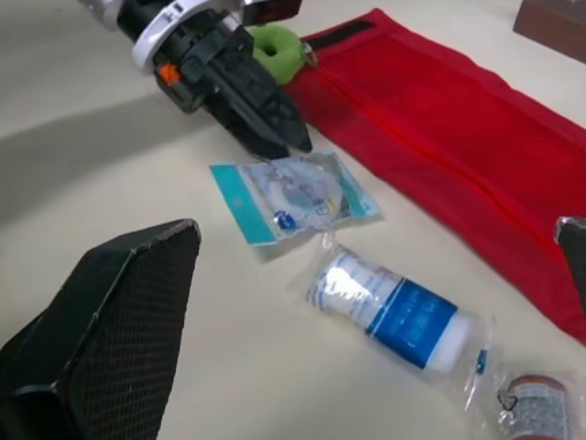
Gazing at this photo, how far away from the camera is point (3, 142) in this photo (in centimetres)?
39.7

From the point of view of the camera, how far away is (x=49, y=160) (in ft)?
1.260

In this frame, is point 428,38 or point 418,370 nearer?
point 418,370

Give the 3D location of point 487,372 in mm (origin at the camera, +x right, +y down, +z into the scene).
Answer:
(102, 80, 275)

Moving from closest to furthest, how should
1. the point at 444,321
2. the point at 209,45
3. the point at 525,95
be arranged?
the point at 444,321 → the point at 209,45 → the point at 525,95

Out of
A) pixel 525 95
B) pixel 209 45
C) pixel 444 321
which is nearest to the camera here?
pixel 444 321

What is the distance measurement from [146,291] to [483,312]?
262mm

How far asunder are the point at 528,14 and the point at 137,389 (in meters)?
0.582

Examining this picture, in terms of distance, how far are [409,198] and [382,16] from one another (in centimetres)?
27.1

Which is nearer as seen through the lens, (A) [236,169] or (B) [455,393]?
(B) [455,393]

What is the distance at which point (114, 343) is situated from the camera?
68 millimetres

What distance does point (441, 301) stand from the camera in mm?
275

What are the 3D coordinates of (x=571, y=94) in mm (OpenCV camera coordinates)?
(256, -116, 471)

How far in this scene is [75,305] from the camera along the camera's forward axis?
2.67 inches

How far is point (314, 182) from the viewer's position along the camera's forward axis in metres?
0.361

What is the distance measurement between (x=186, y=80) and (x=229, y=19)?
0.051 meters

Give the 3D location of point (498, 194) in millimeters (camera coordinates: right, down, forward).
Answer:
(142, -18, 358)

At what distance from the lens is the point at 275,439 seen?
0.251m

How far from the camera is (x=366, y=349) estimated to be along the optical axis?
0.286 m

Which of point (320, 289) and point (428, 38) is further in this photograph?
point (428, 38)

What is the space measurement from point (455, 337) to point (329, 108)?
0.742 feet

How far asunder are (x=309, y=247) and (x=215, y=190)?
0.260 ft

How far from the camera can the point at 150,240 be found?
8.5 cm
